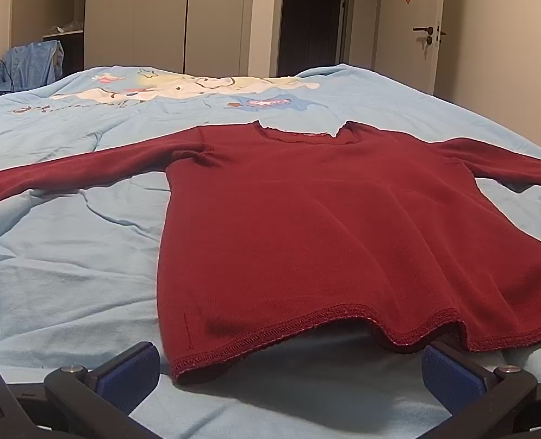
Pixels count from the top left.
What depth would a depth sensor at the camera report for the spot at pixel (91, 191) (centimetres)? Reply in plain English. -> About 41.6 centimeters.
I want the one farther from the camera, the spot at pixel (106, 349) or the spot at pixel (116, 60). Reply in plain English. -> The more distant is the spot at pixel (116, 60).
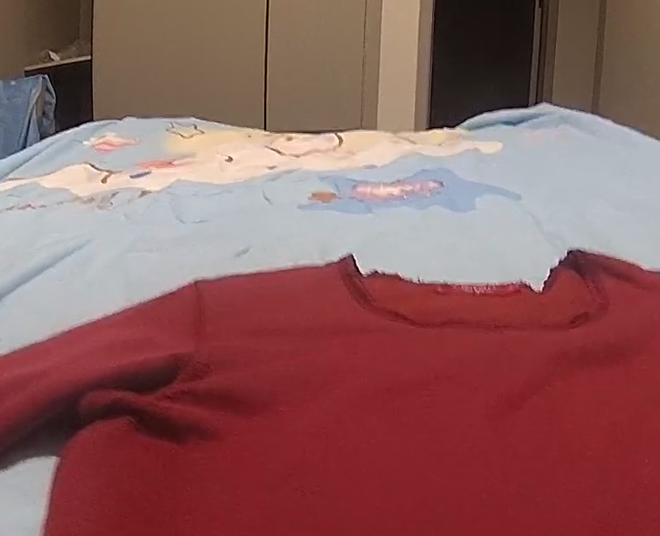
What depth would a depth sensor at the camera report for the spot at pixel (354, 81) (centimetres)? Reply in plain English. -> About 285.4 centimeters.
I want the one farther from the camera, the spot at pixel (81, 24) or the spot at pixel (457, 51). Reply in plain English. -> The more distant is the spot at pixel (457, 51).
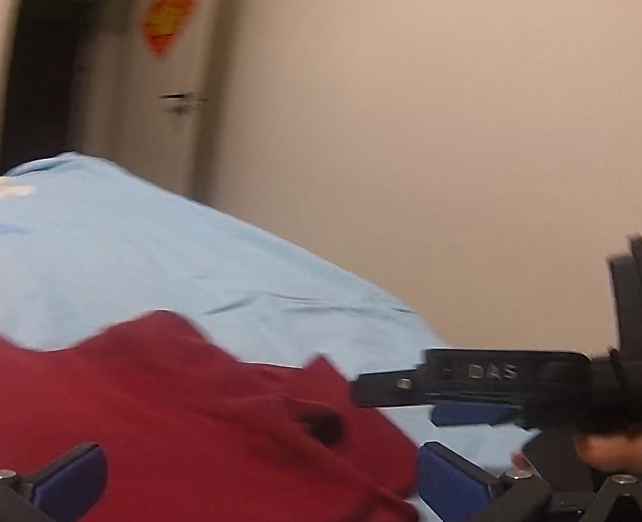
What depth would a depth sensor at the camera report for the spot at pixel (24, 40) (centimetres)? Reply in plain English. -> About 345.7 centimeters.
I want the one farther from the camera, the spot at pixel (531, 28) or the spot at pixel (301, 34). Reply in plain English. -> The more distant is the spot at pixel (301, 34).
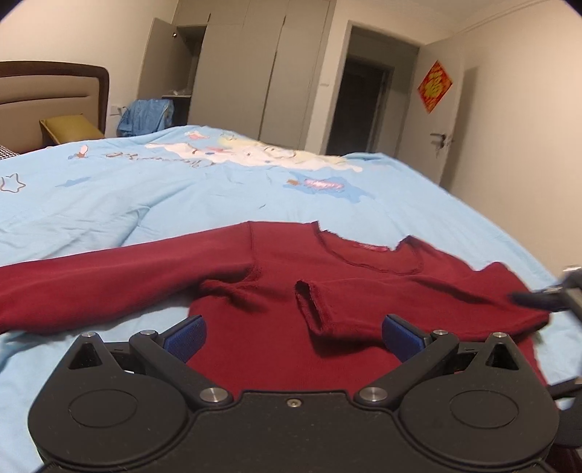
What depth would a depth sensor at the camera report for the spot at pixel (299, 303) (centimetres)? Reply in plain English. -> About 25.2 centimeters.
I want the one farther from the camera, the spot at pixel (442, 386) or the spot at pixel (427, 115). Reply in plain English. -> The more distant is the spot at pixel (427, 115).
